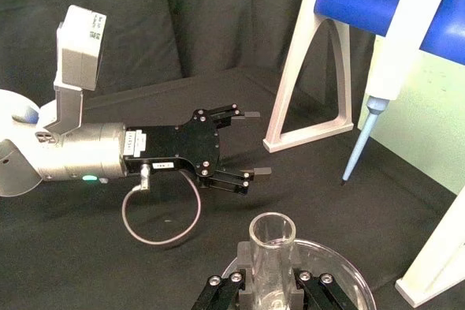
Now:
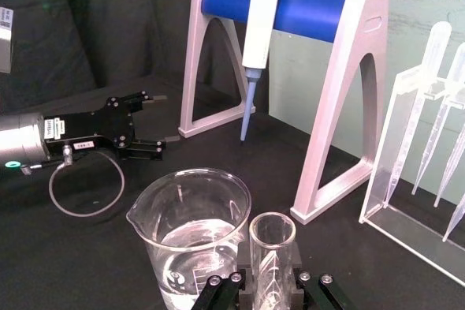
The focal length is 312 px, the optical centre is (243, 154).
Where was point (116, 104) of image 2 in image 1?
[203, 119]
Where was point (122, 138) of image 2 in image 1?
[206, 164]
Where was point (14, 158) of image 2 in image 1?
[91, 172]
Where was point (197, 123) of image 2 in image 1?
[285, 137]
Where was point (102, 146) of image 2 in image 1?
[183, 168]
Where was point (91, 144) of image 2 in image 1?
[171, 165]
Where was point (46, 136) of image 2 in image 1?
[125, 151]
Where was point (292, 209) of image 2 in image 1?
[398, 282]
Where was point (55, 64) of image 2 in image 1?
[145, 50]
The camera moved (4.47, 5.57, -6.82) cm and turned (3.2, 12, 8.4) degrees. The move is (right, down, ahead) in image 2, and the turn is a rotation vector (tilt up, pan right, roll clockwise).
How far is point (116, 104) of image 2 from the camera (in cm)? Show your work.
Same point in image 1: (203, 119)
Lens distortion: small
Corrected for the turn = (203, 119) rotated by (-3.2, -12, -8.4) degrees = (131, 147)
Shift in y = 147 - 104 = 43 px
Pixels from centre = 147 - 154 = -7 px
Depth = (focal length * move down - pixels from centre * move ahead) / shift = (312 * 5.57 - (-7) * (-6.82)) / 43 = (1737.84 - 47.74) / 43 = 1690.1 / 43 = 39.3 cm
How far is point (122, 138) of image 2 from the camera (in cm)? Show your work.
Same point in image 1: (206, 164)
Lens distortion: small
Corrected for the turn = (206, 164) rotated by (-3.2, -12, -8.4) degrees = (140, 193)
Shift in y = 193 - 138 = 55 px
Pixels from centre = 193 - 154 = 39 px
Depth = (focal length * move down - pixels from centre * move ahead) / shift = (312 * 5.57 - 39 * (-6.82)) / 55 = (1737.84 - (-265.98)) / 55 = 2003.82 / 55 = 36.4 cm
